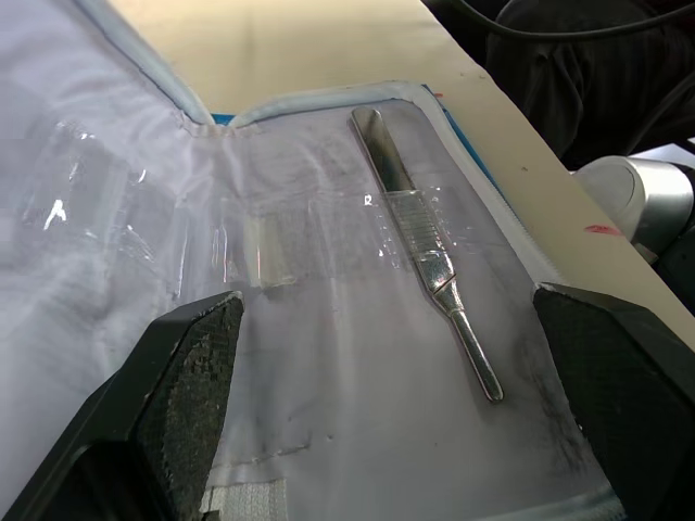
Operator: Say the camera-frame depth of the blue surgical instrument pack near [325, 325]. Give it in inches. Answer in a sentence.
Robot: I'd estimate 4.0 in.
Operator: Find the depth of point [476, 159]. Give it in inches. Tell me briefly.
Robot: Looks like 6.0 in.
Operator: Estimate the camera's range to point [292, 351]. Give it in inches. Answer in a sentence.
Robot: Point [292, 351] sits about 3.8 in away.
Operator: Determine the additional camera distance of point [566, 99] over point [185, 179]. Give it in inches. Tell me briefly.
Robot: 19.2 in behind.
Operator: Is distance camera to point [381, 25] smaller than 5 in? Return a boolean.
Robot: False
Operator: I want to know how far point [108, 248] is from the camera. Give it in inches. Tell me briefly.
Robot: Maybe 3.9 in.
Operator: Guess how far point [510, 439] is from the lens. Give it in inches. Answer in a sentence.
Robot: I'd estimate 3.3 in.
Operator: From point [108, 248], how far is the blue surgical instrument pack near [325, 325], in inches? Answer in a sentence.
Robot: I get 2.1 in.
